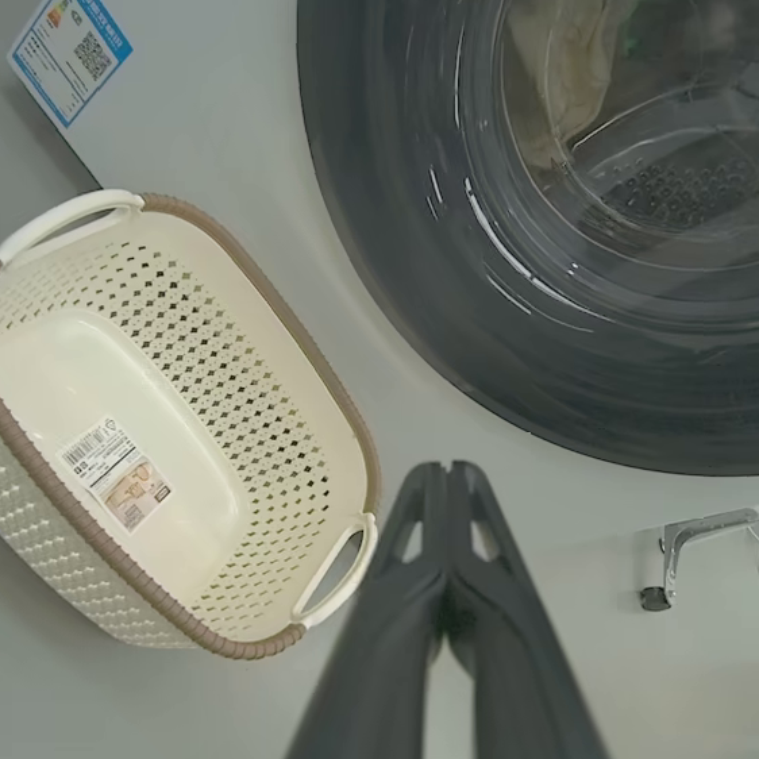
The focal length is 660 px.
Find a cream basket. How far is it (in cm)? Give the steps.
Location: (27, 509)
Edge pixels: (0, 246), (314, 626)
Span in pixels = √((314 - 0)² + (626 - 246)²) = 493 px
Real span ≈ 28.9 cm
Depth = focal length × real span / span in pixels = 660 × 28.9 / 493 = 38.7 cm
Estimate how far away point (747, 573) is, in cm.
210.8
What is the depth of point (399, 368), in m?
0.544
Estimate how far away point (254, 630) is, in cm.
42.8
